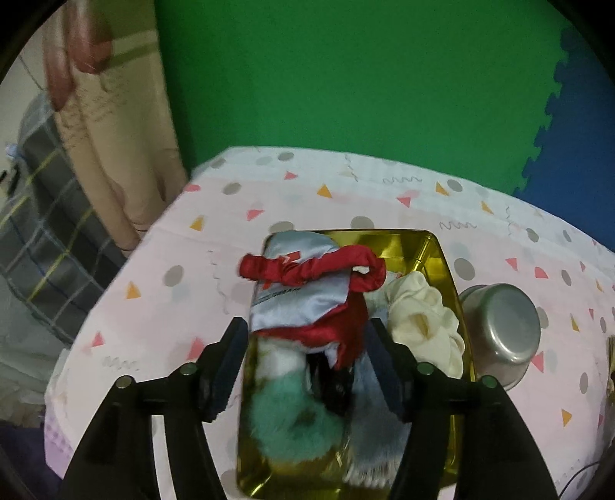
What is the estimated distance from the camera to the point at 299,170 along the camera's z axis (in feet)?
1.26

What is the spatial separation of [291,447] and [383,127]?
451mm

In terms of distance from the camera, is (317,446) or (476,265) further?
(476,265)

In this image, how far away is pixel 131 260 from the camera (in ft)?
0.95

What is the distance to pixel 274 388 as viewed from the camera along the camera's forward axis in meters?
0.15

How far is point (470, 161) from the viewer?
1.069ft

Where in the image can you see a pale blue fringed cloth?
(375, 435)

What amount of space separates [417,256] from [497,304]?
0.347 ft

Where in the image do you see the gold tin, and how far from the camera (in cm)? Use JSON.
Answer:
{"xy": [442, 265], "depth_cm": 19.8}

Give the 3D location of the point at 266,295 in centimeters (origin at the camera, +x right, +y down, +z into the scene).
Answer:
(-2.7, 2.4, 16.0)

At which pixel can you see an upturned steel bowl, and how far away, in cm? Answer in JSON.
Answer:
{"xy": [500, 331], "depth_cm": 15.5}

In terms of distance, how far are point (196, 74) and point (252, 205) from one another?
36.2cm

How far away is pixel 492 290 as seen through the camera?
183mm

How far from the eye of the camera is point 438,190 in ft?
1.08

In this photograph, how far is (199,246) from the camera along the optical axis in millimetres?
295

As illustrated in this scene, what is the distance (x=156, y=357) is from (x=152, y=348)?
0.55 inches

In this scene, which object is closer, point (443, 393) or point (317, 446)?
point (443, 393)

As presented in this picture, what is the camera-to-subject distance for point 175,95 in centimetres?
40.3

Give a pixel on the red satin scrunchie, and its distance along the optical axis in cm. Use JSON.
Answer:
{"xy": [315, 265], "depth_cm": 15.3}

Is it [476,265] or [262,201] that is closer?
[476,265]

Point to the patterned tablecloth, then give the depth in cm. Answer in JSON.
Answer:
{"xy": [173, 292], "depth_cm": 25.2}

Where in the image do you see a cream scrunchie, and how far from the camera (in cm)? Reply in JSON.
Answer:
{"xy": [423, 323], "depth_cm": 12.2}

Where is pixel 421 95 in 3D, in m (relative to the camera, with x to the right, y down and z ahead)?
(0.187, -0.268, 0.281)
